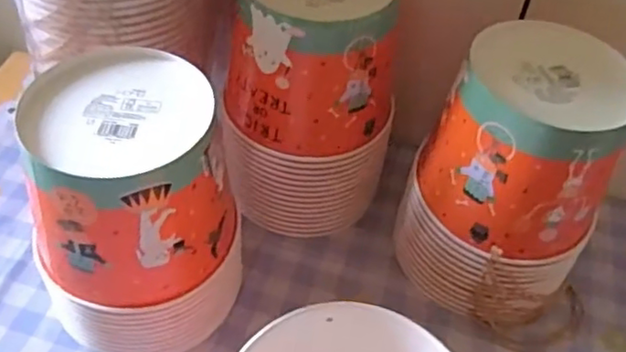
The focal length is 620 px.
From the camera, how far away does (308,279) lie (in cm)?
59.9

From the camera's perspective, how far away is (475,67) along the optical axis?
1.559ft

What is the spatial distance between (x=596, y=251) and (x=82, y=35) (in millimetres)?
531

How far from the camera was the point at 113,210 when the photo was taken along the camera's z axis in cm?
40.5

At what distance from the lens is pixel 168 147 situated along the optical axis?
41.3 centimetres

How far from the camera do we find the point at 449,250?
0.54 metres

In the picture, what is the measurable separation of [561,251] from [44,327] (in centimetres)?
44.2

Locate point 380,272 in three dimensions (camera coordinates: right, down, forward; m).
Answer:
(0.066, 0.093, 0.613)

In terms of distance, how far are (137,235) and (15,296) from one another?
21.4 cm

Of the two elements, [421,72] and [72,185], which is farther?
[421,72]

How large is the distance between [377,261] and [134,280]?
256 millimetres

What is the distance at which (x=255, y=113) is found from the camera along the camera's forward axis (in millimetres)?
541

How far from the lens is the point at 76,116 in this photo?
0.43m

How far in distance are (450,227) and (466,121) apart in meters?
0.10

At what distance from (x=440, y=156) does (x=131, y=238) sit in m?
0.25

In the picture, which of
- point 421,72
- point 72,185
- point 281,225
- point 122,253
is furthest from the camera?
point 421,72

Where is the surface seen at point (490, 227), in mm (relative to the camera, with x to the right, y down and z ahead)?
(140, 40, 496)

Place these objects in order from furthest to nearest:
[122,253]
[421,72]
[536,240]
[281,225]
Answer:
1. [421,72]
2. [281,225]
3. [536,240]
4. [122,253]

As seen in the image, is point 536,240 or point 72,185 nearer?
point 72,185

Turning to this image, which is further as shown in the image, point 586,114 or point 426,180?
point 426,180

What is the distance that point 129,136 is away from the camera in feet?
1.40

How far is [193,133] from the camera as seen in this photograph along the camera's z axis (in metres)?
0.42

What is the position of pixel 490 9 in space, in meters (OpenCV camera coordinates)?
(0.199, -0.187, 0.689)
